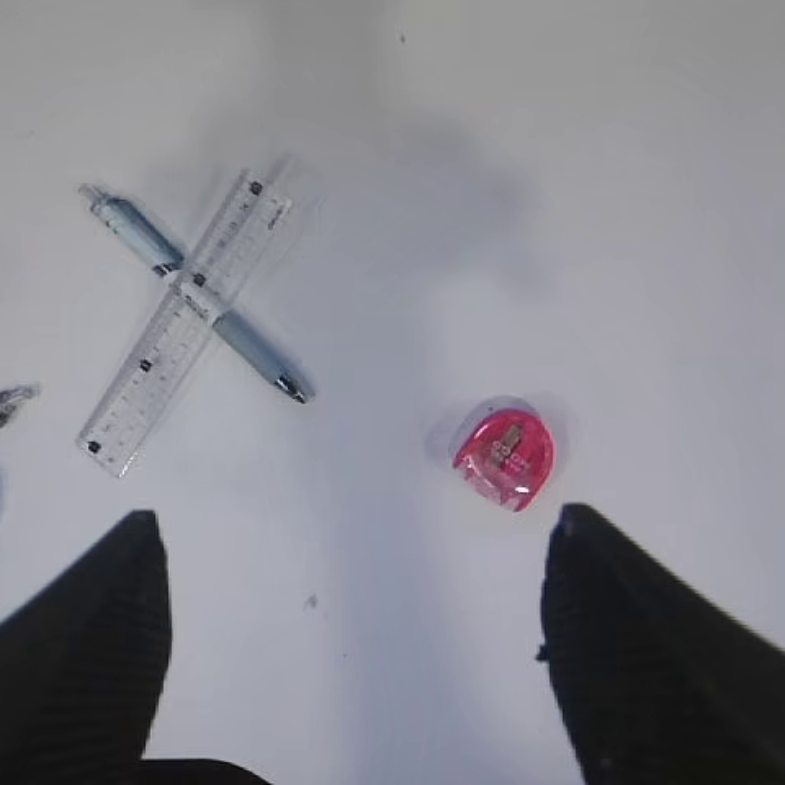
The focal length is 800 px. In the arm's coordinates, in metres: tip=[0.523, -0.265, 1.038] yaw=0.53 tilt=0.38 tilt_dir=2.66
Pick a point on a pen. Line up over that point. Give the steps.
Pen: at (116, 211)
Where the gripper would land: (453, 361)
Gap right in the image ≈ -0.160 m
Gap up in the image ≈ 0.069 m
Image right, in the arm's axes = (cos(yaw), sin(yaw)) = (cos(0.53), sin(0.53)) = (0.863, 0.506)
Image up, in the arm's axes = (-sin(yaw), cos(yaw)) = (-0.506, 0.863)
Move = gap right * image right + gap up * image up = -0.160 * (0.863, 0.506) + 0.069 * (-0.506, 0.863) = (-0.173, -0.021) m
Target = tip + move = (0.523, -0.265) + (-0.173, -0.021) = (0.350, -0.286) m
Length of the move = sqrt((-0.173)^2 + (-0.021)^2) = 0.174 m
Lined up to begin with (within 0.02 m)? 0.174 >= 0.02, so no
